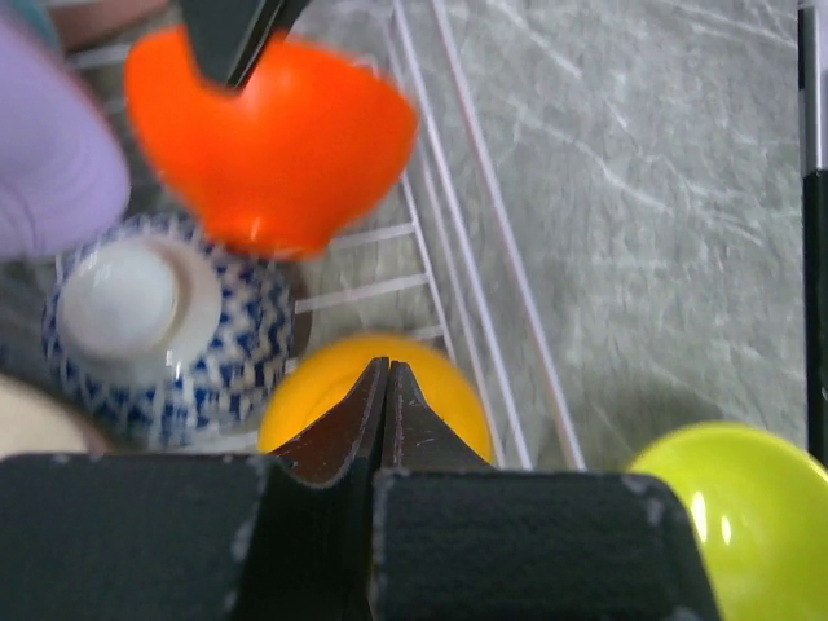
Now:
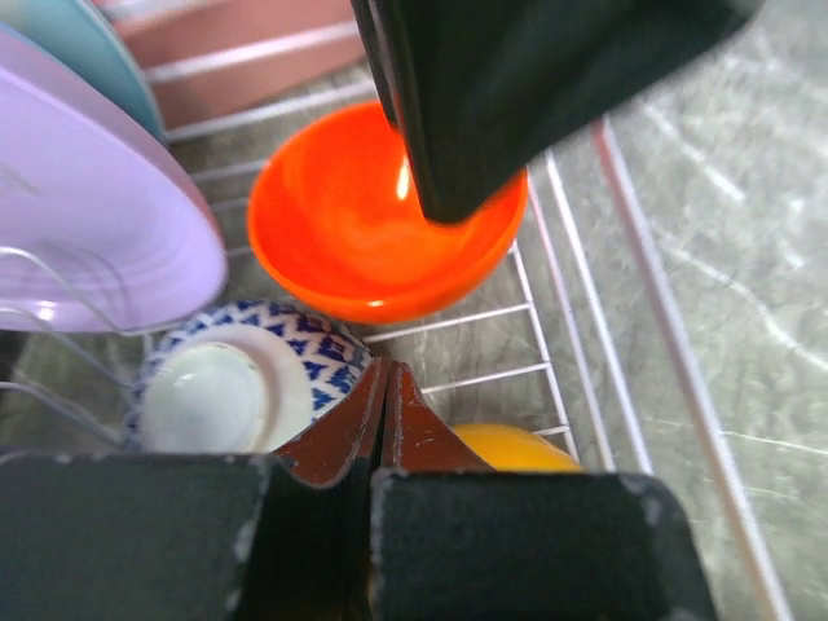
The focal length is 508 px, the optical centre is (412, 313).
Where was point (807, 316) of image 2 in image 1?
[634, 163]
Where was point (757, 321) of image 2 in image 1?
[596, 170]
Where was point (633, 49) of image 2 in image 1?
moved
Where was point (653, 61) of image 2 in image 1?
moved
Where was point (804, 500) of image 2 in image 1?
[636, 301]
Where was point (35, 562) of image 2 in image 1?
on the gripper
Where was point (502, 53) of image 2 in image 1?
out of view
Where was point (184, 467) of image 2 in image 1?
on the gripper
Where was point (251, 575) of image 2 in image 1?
on the gripper
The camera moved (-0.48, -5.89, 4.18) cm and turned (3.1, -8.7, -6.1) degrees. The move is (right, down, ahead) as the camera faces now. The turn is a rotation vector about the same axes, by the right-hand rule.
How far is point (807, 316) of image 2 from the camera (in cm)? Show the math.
Match in image 1: (634, 163)
Lens distortion: small
Without the rotation = (634, 163) rotated by (-3.1, 8.7, 6.1) degrees = (744, 211)
Shift in y = 211 - 316 = -105 px
Pixels from centre = 211 - 313 = -102 px
Depth = (focal length * move down - pixels from centre * move ahead) / shift = (508 * (-5.89) - (-102) * 4.18) / (-105) = (-2992.12 - (-426.36)) / (-105) = -2565.76 / (-105) = 24.4 cm
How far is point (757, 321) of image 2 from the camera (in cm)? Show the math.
Match in image 1: (596, 170)
Lens distortion: small
Without the rotation = (596, 170) rotated by (-3.1, 8.7, 6.1) degrees = (700, 216)
Shift in y = 216 - 321 = -105 px
Pixels from centre = 216 - 313 = -97 px
Depth = (focal length * move down - pixels from centre * move ahead) / shift = (508 * (-5.89) - (-97) * 4.18) / (-105) = (-2992.12 - (-405.46)) / (-105) = -2586.66 / (-105) = 24.6 cm
